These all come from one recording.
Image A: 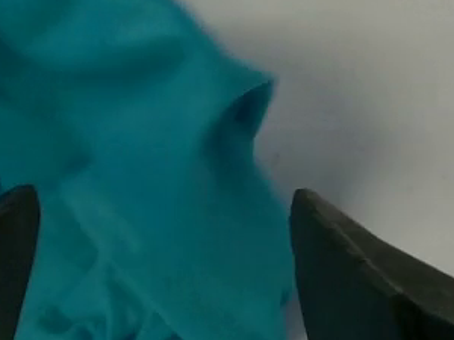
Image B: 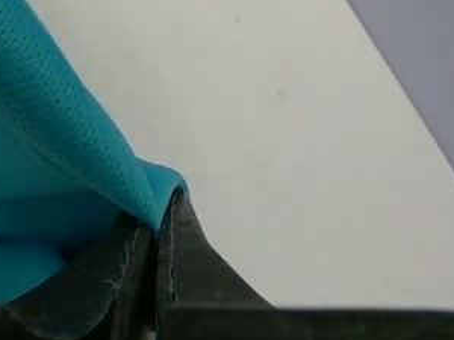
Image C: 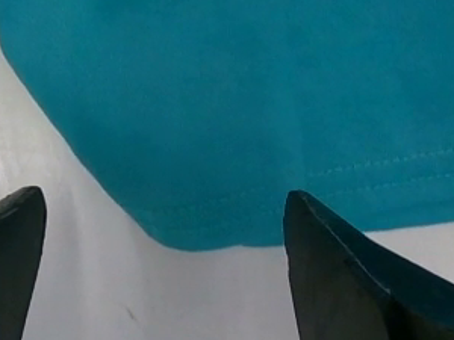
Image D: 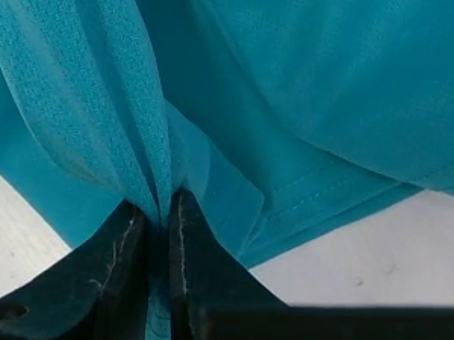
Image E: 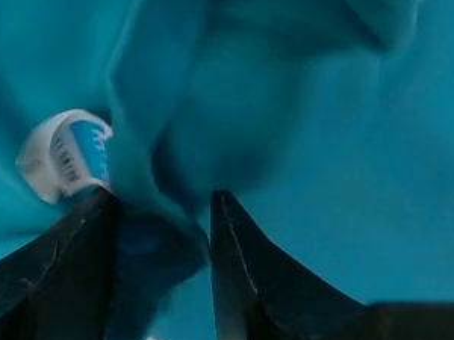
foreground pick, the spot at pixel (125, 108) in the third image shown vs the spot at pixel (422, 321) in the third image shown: the spot at pixel (422, 321) in the third image shown
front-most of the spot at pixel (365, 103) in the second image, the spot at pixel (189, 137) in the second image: the spot at pixel (189, 137) in the second image
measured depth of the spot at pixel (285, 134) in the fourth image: 8.0 in
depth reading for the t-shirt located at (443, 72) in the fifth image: 6.3 in
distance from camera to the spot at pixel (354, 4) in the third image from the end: 6.8 in
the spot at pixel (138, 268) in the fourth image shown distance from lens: 3.7 in
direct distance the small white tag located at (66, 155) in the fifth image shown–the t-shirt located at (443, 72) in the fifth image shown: 4.0 in
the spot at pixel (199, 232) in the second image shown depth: 4.5 in
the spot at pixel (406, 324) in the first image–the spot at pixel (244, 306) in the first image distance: 8.9 in
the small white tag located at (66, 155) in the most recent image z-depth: 5.8 in
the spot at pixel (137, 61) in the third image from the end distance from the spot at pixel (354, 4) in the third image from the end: 2.6 in
